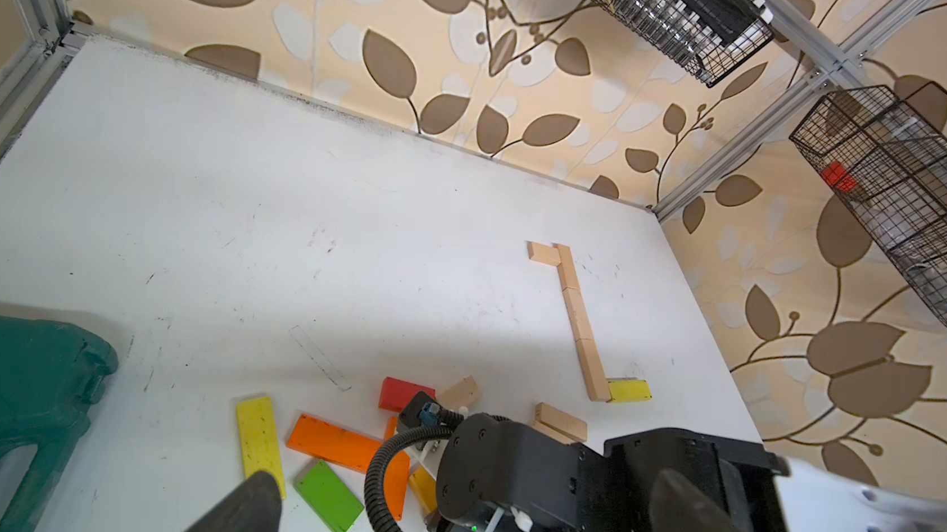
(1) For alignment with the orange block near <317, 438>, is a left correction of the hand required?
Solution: yes
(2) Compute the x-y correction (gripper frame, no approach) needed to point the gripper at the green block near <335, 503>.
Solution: left by 11.9cm and down by 23.7cm
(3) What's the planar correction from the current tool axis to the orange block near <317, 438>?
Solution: left by 14.3cm and down by 20.3cm
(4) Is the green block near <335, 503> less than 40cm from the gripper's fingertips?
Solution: yes
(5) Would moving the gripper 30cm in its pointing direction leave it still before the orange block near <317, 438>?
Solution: no
